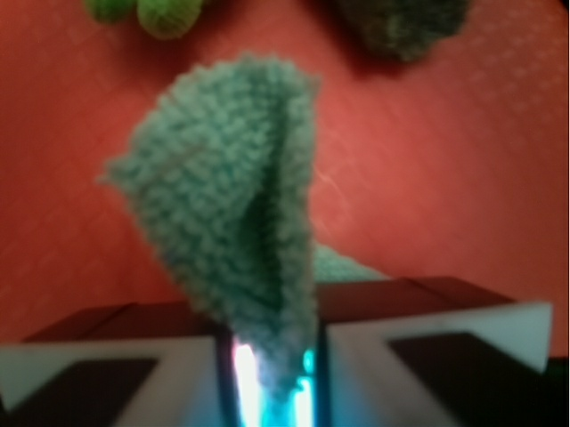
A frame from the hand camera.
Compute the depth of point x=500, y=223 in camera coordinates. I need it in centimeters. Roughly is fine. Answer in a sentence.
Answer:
From the viewpoint of this photo, point x=500, y=223 is 8 centimeters away.
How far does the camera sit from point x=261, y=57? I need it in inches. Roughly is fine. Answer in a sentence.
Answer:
Point x=261, y=57 sits 3 inches from the camera.
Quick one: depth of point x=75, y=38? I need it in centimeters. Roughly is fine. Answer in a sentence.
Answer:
Along the camera's viewing axis, point x=75, y=38 is 7 centimeters out.
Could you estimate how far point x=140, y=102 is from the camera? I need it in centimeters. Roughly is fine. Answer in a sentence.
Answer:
The camera is separated from point x=140, y=102 by 7 centimeters.
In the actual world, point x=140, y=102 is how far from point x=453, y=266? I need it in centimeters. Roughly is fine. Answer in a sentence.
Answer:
The vector from point x=140, y=102 to point x=453, y=266 has a length of 9 centimeters.
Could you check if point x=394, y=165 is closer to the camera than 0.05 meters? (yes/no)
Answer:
no
